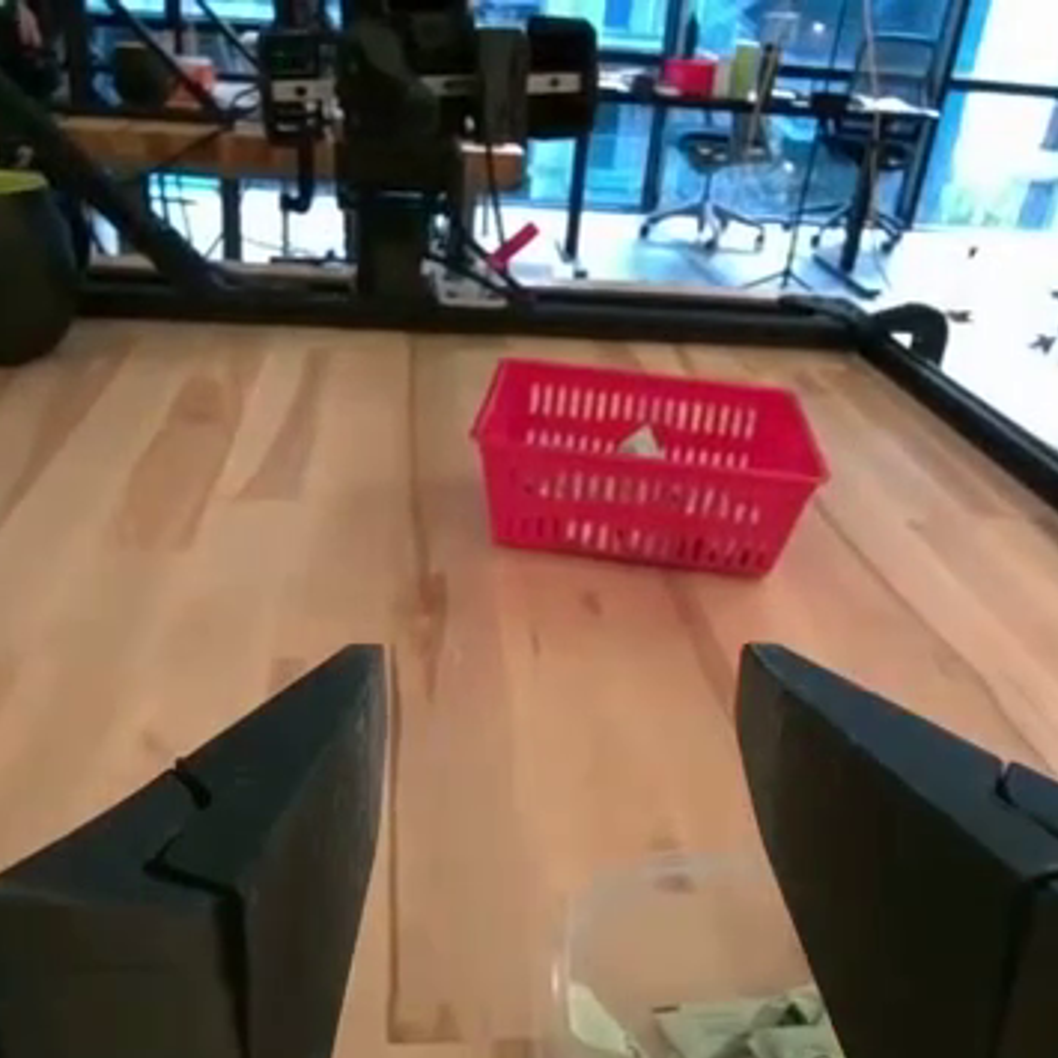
Side to side, the width of the basket located at <692, 508> is about 139 mm.
The range from the camera to the basket located at <692, 508> is 413 mm.
